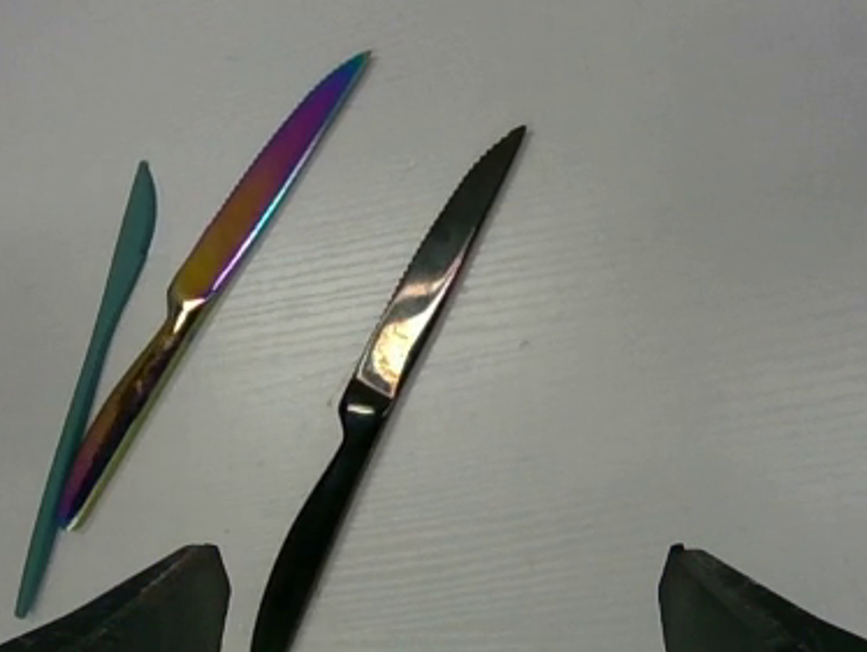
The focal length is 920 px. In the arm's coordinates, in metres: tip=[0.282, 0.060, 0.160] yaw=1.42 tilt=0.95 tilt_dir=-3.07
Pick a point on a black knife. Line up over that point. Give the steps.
Black knife: at (416, 305)
Spot straight below the gripper: (587, 528)
Offset right in the picture ≈ -0.058 m
Offset up in the picture ≈ 0.078 m
Picture right, in the arm's axes = (cos(yaw), sin(yaw)) = (cos(1.42), sin(1.42)) = (0.150, 0.989)
Picture up, in the arm's axes = (-sin(yaw), cos(yaw)) = (-0.989, 0.150)
Move = offset right * picture right + offset up * picture up = -0.058 * (0.150, 0.989) + 0.078 * (-0.989, 0.150) = (-0.086, -0.046) m
Target = tip + move = (0.282, 0.060) + (-0.086, -0.046) = (0.196, 0.014) m
Length of the move = sqrt((-0.086)^2 + (-0.046)^2) = 0.098 m
Lined up before the move (within 0.02 m)? 0.098 >= 0.02, so no
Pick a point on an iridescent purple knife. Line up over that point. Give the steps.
Iridescent purple knife: at (230, 235)
Spot straight below the gripper: (587, 528)
Offset right in the picture ≈ -0.132 m
Offset up in the picture ≈ 0.109 m
Picture right, in the arm's axes = (cos(yaw), sin(yaw)) = (cos(1.42), sin(1.42)) = (0.150, 0.989)
Picture up, in the arm's axes = (-sin(yaw), cos(yaw)) = (-0.989, 0.150)
Move = offset right * picture right + offset up * picture up = -0.132 * (0.150, 0.989) + 0.109 * (-0.989, 0.150) = (-0.128, -0.114) m
Target = tip + move = (0.282, 0.060) + (-0.128, -0.114) = (0.154, -0.054) m
Length of the move = sqrt((-0.128)^2 + (-0.114)^2) = 0.171 m
Lined up before the move (within 0.02 m)? 0.171 >= 0.02, so no
